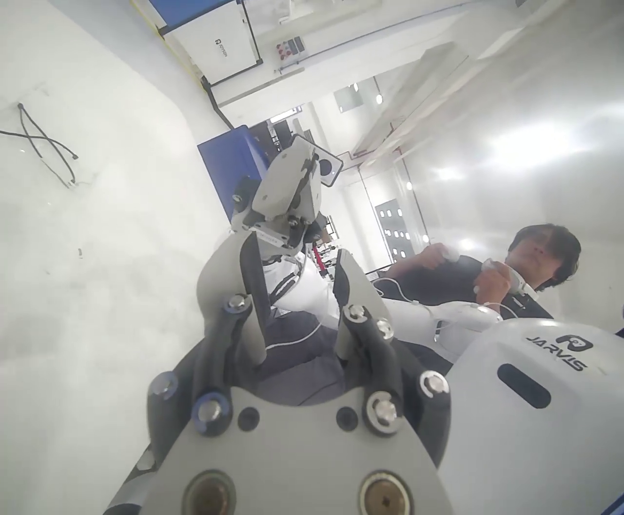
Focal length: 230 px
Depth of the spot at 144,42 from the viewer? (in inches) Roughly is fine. 88
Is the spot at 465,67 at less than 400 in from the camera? yes
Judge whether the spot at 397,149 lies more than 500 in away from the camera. no
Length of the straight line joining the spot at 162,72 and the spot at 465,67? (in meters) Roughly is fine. 5.13
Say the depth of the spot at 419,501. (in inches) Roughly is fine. 2
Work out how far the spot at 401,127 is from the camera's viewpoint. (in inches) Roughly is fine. 233
